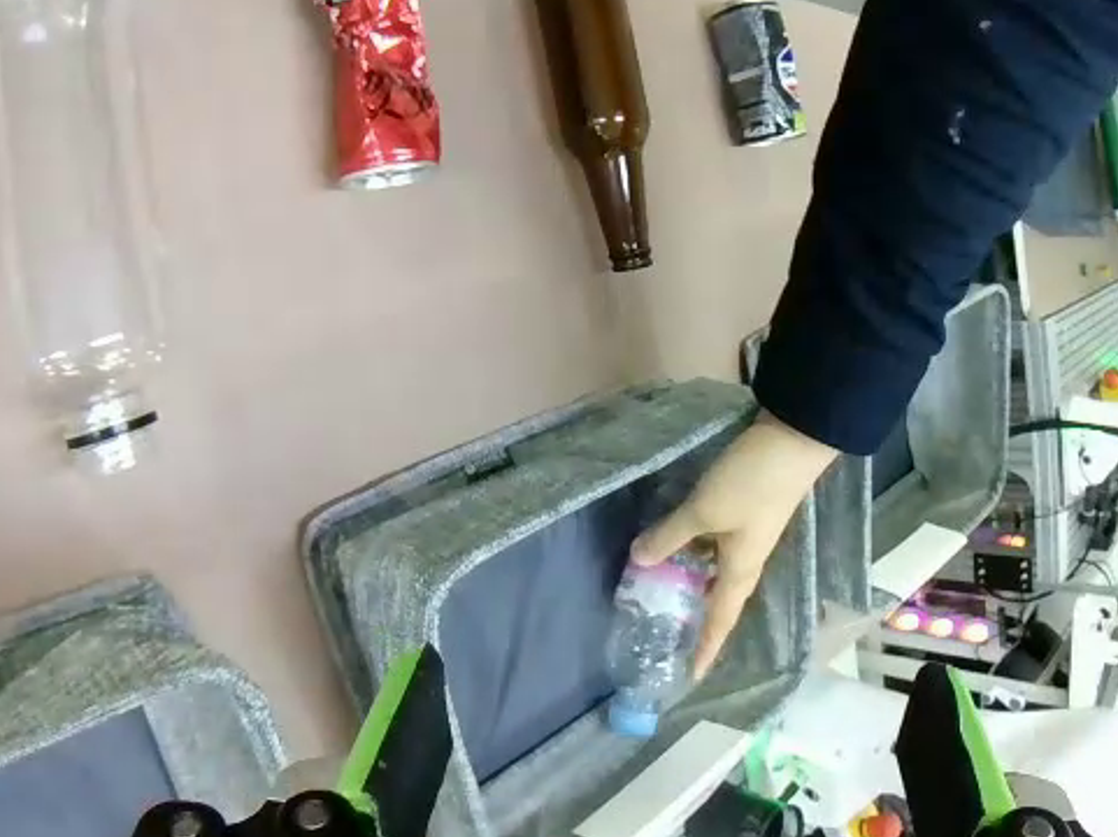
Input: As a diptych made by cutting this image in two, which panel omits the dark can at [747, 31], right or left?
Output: left
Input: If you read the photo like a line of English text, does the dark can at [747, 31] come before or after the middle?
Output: after
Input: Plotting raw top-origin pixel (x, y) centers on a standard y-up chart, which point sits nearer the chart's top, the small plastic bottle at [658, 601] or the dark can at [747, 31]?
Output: the small plastic bottle
